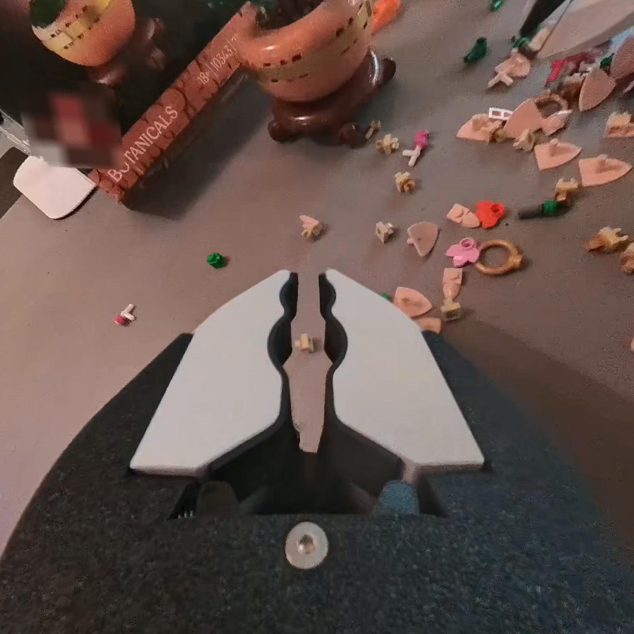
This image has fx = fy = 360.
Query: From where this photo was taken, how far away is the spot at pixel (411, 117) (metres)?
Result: 0.221 m, roughly.
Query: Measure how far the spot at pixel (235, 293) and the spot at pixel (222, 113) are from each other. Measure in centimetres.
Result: That's roughly 18.6 cm.
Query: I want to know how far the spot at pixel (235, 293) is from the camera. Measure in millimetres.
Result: 218 mm or so.
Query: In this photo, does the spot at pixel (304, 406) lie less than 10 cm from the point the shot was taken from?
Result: no
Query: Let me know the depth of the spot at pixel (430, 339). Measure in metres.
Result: I'd estimate 0.094 m.
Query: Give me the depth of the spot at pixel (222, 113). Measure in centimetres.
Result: It's roughly 30.0 cm from the lens.
